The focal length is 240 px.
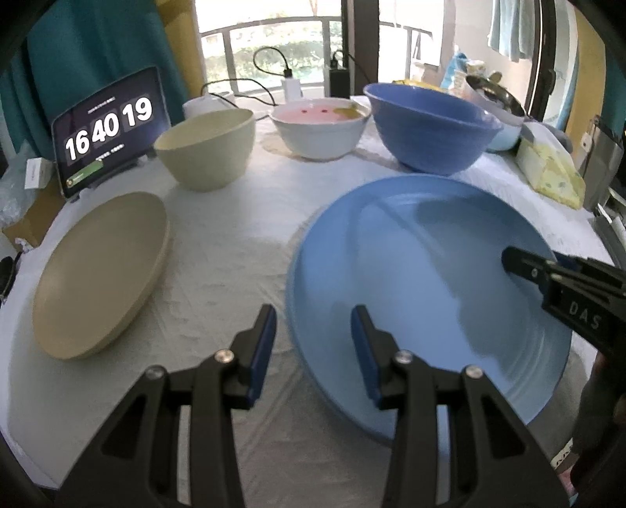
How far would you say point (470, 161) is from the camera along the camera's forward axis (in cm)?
20.0

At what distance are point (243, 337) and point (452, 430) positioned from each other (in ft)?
0.28

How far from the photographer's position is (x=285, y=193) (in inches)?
8.98

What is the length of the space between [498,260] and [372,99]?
0.19 m

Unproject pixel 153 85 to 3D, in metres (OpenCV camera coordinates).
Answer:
(-0.278, -0.294, 0.275)

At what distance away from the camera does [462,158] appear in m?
0.19

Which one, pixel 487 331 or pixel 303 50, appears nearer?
pixel 487 331

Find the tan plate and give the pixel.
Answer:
(102, 273)

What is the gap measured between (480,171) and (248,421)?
1.183 feet

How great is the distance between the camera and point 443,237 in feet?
0.53

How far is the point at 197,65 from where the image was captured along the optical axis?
11.71 inches

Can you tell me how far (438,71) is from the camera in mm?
1445

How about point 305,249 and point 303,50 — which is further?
point 303,50

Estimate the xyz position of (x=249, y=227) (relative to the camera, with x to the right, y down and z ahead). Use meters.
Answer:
(-0.052, -0.021, 0.199)

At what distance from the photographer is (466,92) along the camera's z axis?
0.800 ft

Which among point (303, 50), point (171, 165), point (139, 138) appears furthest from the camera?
point (303, 50)

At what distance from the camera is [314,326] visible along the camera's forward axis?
12.0cm

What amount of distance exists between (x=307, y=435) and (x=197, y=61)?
520 millimetres
